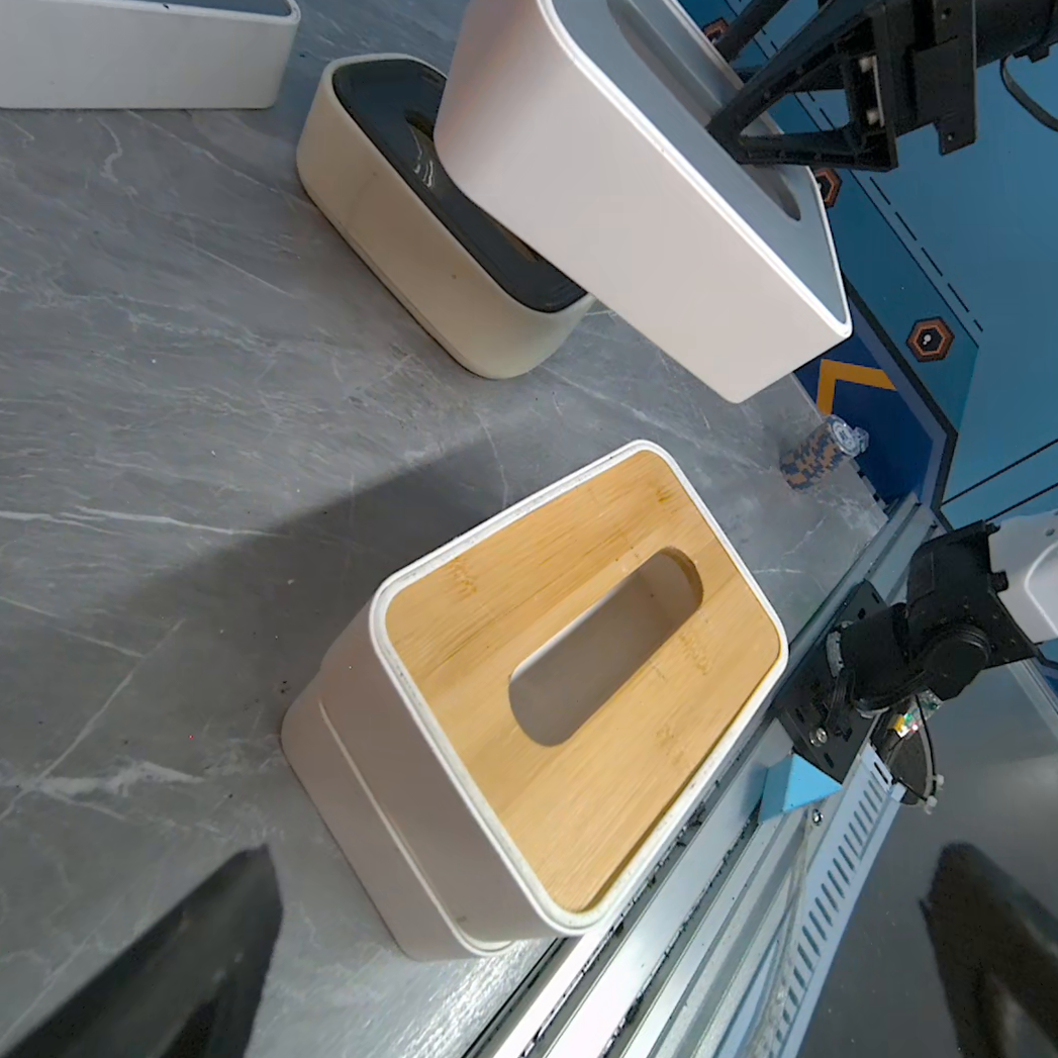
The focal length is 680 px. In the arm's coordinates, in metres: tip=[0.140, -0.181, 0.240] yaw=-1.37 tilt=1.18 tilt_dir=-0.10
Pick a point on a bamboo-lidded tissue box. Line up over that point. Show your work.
Bamboo-lidded tissue box: at (513, 728)
Where the gripper would land: (242, 967)
Gap right in the picture ≈ 0.043 m
Gap up in the picture ≈ 0.059 m
Picture right, in the arm's axes = (cos(yaw), sin(yaw)) = (cos(-1.37), sin(-1.37)) = (0.199, -0.980)
Picture up, in the arm's axes = (-sin(yaw), cos(yaw)) = (0.980, 0.199)
Move = gap right × picture right + gap up × picture up = 0.043 × (0.199, -0.980) + 0.059 × (0.980, 0.199) = (0.066, -0.030) m
Goal = tip + move = (0.140, -0.181) + (0.066, -0.030) = (0.206, -0.211) m
Length of the move = √(0.066² + (-0.030)²) = 0.072 m
Lined up already (within 0.02 m)? 0.072 ≥ 0.02, so no
